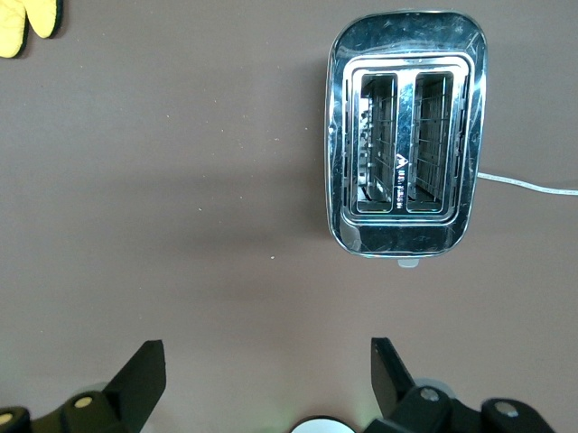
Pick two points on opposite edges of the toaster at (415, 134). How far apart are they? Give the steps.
True span ≈ 15.4 cm
Edges: (325, 133), (482, 136)
Apparent span = √((482 - 325)² + (136 - 133)²) = 157 px
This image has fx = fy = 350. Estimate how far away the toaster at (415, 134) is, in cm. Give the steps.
Distance from the camera = focal length · true span / apparent span = 350 · 15.4 / 157 = 34.3 cm
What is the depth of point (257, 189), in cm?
56.1
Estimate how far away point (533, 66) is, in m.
0.476
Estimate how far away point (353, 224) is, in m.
0.376
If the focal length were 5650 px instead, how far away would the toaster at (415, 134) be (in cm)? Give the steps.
Distance from the camera = focal length · true span / apparent span = 5650 · 15.4 / 157 = 554.2 cm
